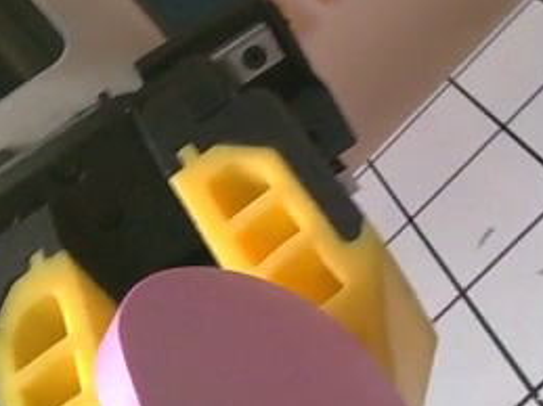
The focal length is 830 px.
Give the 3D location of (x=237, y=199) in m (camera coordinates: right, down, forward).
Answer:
(-0.006, -0.001, 0.155)

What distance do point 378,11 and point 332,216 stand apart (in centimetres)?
63.2

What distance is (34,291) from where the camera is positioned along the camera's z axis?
0.507ft

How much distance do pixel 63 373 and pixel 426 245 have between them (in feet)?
1.59

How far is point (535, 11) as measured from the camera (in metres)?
0.67

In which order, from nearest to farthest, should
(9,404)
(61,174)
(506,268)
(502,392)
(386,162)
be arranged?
(9,404) → (61,174) → (502,392) → (506,268) → (386,162)

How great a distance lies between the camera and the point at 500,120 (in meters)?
0.62

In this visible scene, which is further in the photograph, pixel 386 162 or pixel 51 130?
pixel 386 162

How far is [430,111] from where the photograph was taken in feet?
2.29

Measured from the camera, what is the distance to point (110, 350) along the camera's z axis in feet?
0.34

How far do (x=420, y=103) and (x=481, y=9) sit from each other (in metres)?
0.12

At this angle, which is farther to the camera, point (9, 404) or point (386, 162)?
point (386, 162)

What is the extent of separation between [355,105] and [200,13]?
165mm

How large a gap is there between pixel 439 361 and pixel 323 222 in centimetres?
41.5

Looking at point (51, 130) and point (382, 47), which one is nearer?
point (51, 130)

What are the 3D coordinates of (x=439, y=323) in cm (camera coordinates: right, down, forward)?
(11.3, 8.0, 55.3)

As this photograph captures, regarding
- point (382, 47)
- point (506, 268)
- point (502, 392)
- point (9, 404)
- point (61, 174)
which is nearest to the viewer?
point (9, 404)

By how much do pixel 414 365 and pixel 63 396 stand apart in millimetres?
60

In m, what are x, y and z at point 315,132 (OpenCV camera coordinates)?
(0.010, -0.016, 0.189)

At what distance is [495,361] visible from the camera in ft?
1.64

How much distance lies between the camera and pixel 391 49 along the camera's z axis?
0.76 meters

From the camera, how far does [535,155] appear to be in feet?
1.88

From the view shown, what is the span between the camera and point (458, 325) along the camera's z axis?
1.767 ft
